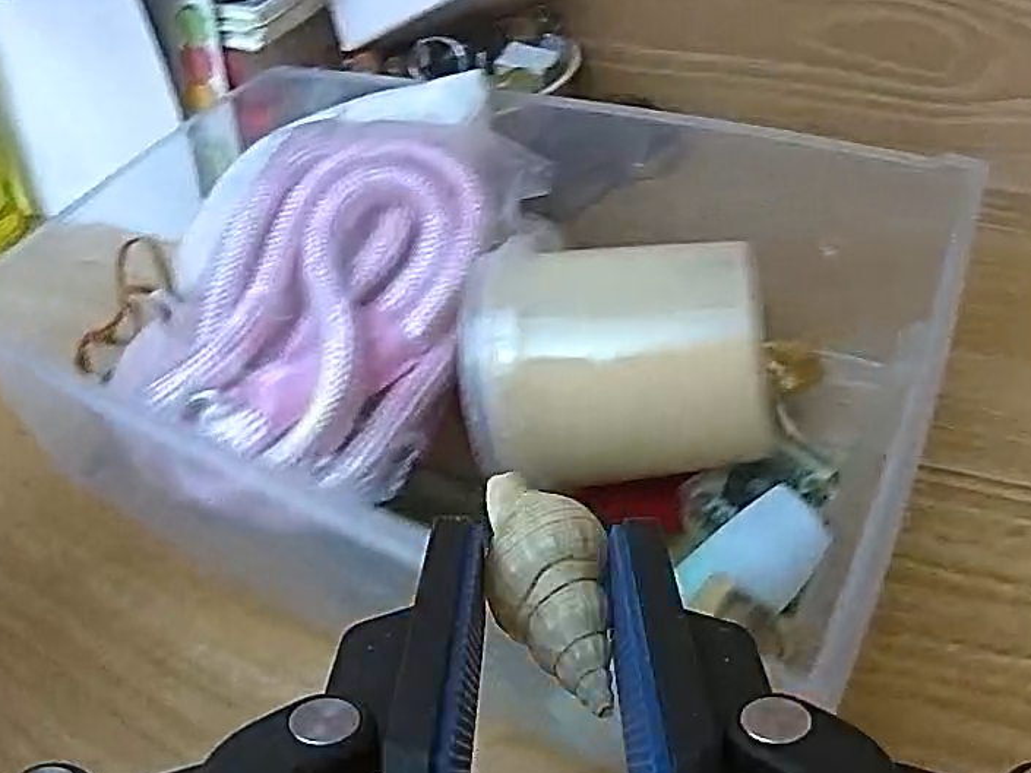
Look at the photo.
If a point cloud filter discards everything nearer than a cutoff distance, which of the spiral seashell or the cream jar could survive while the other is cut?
The cream jar.

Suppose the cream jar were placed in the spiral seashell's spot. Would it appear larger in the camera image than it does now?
Yes.

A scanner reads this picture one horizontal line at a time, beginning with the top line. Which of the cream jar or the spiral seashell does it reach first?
The cream jar.

